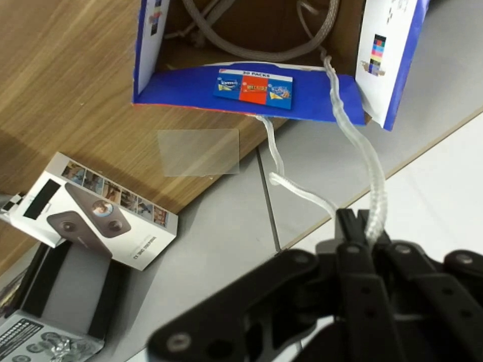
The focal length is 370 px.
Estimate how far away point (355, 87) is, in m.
0.424
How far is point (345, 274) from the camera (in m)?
0.106
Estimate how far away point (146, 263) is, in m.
0.689
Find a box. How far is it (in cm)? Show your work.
Location: (77, 207)
Edges: (32, 187), (157, 254)
Span in the image = sqrt((157 - 32)**2 + (254 - 187)**2) = 142 px
True span ~ 22.5 cm
Depth = focal length * true span / span in the image = 370 * 22.5 / 142 = 58.6 cm
